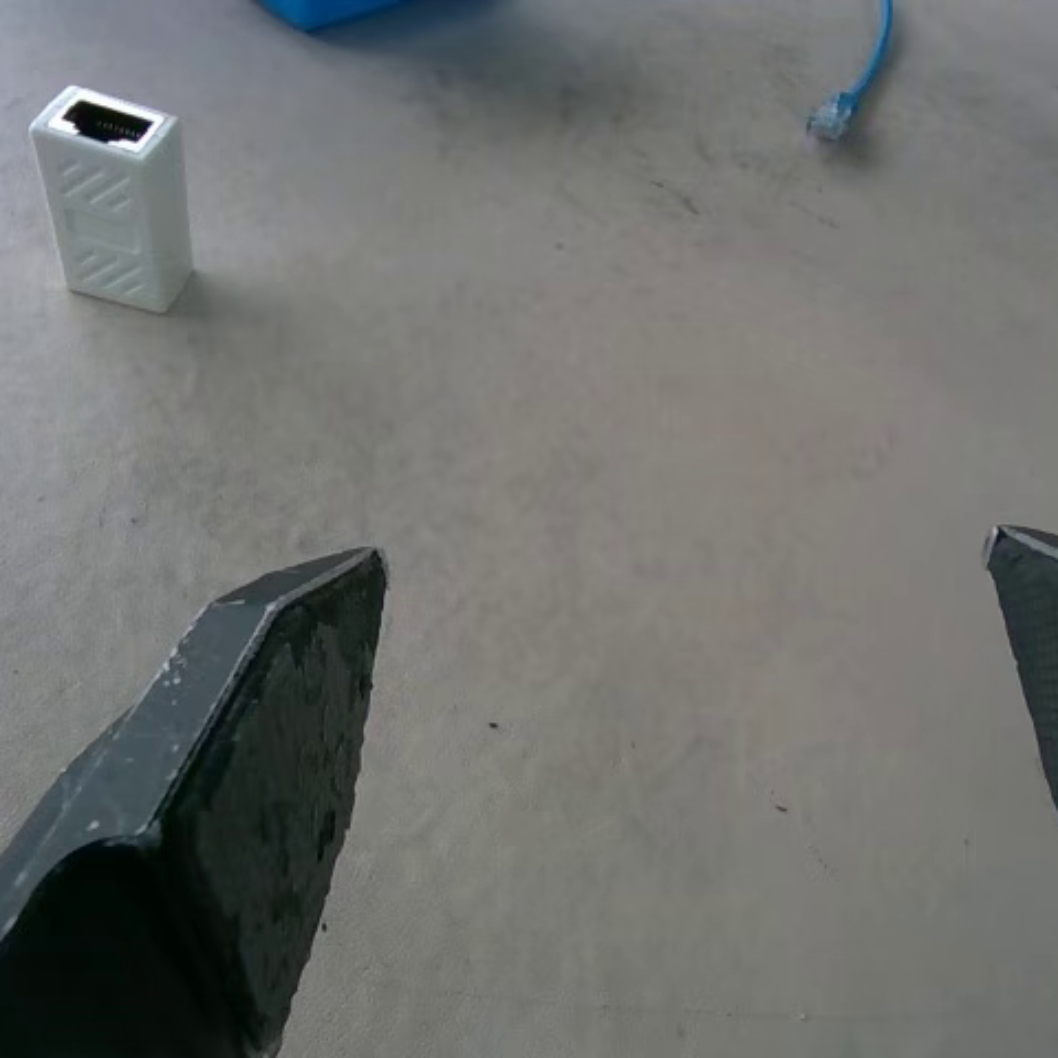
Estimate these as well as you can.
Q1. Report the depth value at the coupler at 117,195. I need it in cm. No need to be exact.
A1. 17

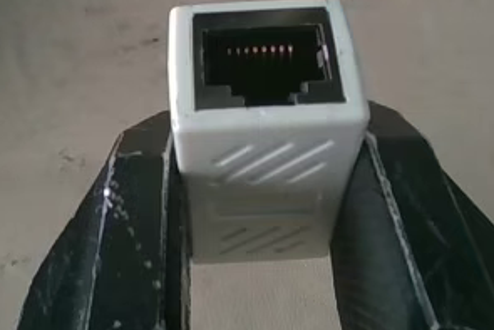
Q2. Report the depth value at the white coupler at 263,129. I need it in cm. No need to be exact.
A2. 7

